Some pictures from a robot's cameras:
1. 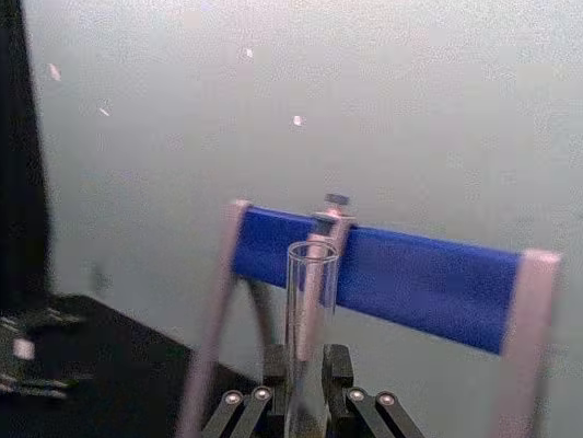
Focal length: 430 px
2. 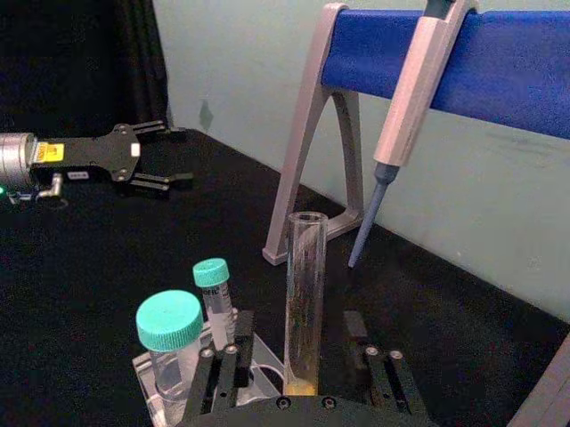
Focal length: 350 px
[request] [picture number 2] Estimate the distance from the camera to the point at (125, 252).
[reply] 44.3 cm
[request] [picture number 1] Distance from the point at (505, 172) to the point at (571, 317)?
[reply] 13.5 cm
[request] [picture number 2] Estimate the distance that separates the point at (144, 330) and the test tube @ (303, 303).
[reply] 8.1 cm
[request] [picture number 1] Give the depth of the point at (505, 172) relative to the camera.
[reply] 38.3 cm
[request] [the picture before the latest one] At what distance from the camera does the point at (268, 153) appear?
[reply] 55.2 cm
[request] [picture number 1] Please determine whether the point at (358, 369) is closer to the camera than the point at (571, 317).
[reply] no
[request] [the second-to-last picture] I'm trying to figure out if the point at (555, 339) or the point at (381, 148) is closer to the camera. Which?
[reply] the point at (555, 339)
